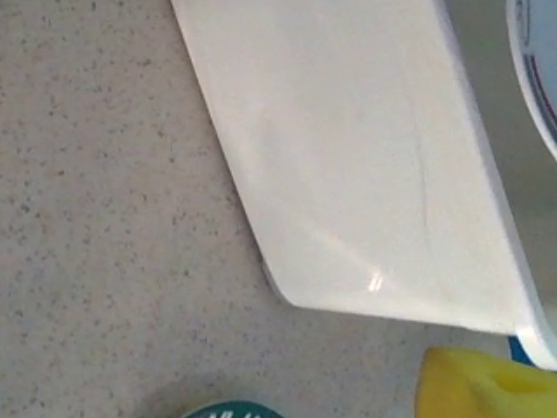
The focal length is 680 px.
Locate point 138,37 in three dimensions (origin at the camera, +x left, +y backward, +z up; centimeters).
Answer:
(8.4, -39.3, 10.3)

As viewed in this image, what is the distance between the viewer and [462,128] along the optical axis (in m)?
0.31

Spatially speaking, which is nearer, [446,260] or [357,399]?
[446,260]

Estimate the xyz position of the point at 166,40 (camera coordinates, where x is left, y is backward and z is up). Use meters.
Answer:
(0.070, -0.409, 0.104)

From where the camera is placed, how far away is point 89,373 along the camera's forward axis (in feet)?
1.16

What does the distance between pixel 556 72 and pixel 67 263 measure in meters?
0.26

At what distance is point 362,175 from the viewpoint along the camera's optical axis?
357mm

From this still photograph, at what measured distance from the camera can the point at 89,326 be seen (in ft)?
1.16

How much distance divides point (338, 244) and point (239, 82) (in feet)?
0.36

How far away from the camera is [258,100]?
1.275ft

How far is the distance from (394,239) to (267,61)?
11.6cm

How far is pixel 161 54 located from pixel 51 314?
0.551 feet

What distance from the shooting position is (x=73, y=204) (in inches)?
13.86

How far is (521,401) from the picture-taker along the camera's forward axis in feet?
0.26

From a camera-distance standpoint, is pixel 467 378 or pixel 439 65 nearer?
pixel 467 378

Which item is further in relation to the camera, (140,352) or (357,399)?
(357,399)

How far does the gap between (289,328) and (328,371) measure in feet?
0.16

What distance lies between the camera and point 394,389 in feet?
1.82

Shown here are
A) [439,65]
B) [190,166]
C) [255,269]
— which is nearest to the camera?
[439,65]

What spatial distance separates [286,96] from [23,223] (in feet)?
0.51

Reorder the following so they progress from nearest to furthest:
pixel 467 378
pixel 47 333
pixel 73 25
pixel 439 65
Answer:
pixel 467 378, pixel 439 65, pixel 47 333, pixel 73 25

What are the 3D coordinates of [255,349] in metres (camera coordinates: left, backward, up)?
(0.016, -0.445, -0.088)

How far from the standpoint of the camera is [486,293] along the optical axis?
337mm
